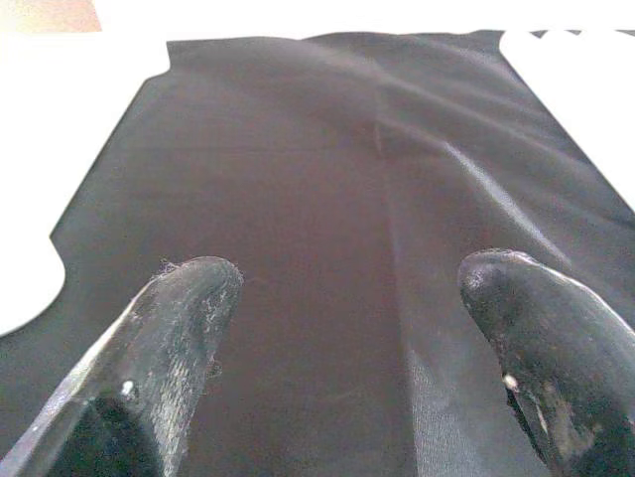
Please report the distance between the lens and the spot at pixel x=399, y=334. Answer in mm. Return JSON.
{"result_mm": 197}
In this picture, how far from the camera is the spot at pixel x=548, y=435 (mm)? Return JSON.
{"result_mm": 68}
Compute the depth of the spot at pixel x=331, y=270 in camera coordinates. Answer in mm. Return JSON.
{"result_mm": 226}
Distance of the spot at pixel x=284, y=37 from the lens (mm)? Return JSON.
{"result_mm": 545}
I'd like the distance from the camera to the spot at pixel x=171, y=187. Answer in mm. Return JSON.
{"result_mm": 281}
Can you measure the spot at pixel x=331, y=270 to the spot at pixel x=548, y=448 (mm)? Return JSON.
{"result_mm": 162}
